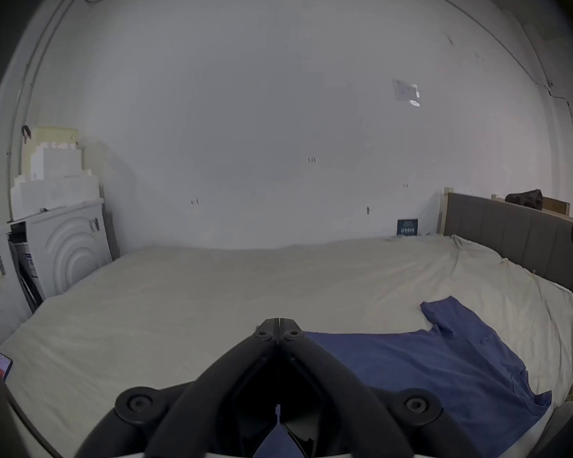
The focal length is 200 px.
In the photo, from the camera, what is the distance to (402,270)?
0.693m

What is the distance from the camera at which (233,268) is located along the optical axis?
0.792m

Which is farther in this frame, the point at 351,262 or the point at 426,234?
the point at 426,234

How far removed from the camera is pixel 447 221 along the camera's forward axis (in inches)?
41.80

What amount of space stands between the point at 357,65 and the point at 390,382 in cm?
143.7

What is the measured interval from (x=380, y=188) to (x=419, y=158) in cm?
37.7

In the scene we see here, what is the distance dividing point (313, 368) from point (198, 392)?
1.67 inches

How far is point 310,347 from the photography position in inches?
3.08

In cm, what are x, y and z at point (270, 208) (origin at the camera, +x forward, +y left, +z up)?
(106.8, 8.7, 10.8)

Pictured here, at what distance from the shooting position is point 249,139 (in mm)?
975

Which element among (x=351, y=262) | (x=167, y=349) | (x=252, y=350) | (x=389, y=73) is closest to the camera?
(x=252, y=350)

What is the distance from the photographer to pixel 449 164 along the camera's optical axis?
110.1cm

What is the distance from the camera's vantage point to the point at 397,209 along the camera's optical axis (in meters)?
1.139

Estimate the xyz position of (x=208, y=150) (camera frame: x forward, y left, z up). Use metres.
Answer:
(0.966, 0.411, 0.419)

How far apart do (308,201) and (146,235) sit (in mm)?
988

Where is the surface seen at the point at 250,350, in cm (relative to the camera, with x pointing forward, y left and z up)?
(7.5, 1.5, -5.2)

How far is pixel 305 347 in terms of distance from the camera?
7.9cm

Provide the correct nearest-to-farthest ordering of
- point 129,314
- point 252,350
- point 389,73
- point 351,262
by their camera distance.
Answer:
point 252,350, point 129,314, point 351,262, point 389,73

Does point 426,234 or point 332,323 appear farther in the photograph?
point 426,234

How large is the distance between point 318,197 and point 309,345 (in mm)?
1037

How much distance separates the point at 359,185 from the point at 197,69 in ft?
3.780

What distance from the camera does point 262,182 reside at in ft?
3.389

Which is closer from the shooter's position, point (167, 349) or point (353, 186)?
point (167, 349)
